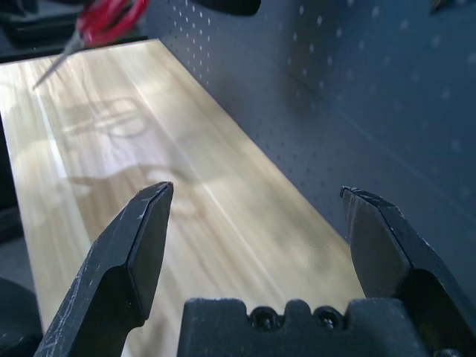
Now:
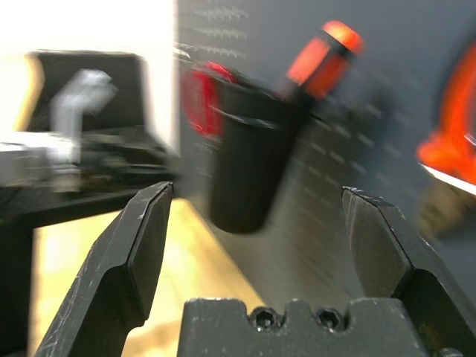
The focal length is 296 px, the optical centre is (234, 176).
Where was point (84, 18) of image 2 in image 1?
out of view
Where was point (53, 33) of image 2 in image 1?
out of view
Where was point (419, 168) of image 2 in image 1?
out of view
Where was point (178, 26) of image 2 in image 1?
out of view
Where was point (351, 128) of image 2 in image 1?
out of view
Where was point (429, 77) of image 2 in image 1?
out of view
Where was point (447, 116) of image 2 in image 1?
out of view
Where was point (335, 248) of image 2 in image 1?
[329, 49]
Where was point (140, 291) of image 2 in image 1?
on the gripper
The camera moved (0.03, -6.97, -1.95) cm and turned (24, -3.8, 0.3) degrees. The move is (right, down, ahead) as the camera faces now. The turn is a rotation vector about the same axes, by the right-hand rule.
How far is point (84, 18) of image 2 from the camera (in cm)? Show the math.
Match in image 1: out of view, so can't triangulate
Depth by eye ≈ 107.7 cm
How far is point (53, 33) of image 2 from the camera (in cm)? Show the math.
Match in image 1: out of view, so can't triangulate
Depth by eye ≈ 108.6 cm
